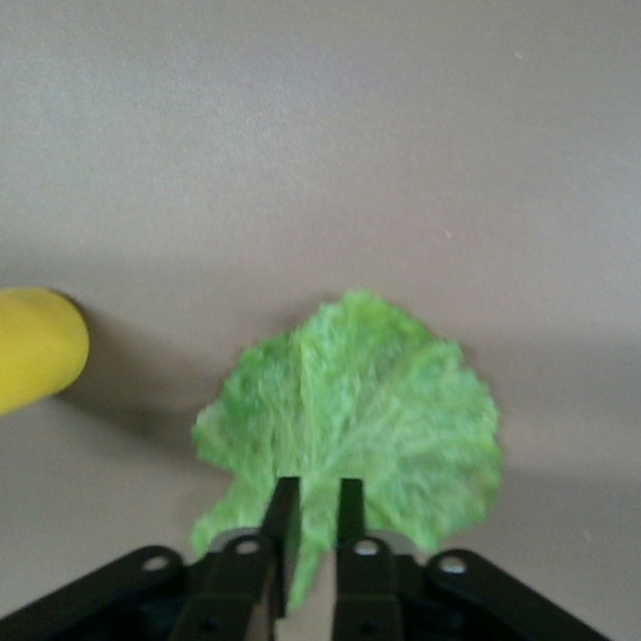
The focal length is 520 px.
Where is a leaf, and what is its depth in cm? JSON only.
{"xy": [357, 394], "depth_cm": 19.7}
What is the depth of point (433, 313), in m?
0.215
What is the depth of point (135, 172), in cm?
21.7
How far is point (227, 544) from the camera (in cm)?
11.9
